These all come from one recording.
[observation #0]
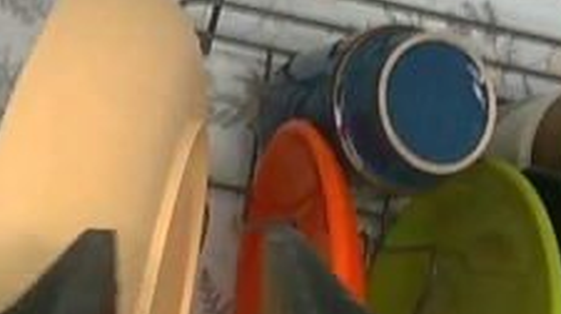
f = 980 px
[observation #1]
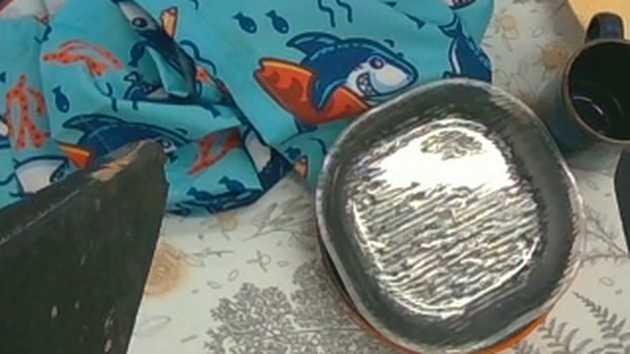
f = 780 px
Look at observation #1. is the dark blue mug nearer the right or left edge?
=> right
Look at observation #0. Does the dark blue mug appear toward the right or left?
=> right
